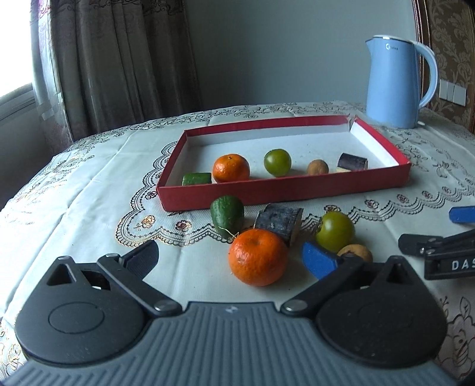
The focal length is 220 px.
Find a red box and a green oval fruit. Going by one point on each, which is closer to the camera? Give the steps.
Red box: at (307, 137), depth ≈ 36.8 cm
Green oval fruit: at (226, 209), depth ≈ 20.0 cm
Comparison: 20.0 < 36.8
Closer to the camera: green oval fruit
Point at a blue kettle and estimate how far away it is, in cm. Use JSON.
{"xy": [394, 102], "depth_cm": 39.6}
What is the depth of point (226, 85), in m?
1.198
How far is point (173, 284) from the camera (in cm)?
16.6
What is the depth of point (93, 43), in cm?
56.8
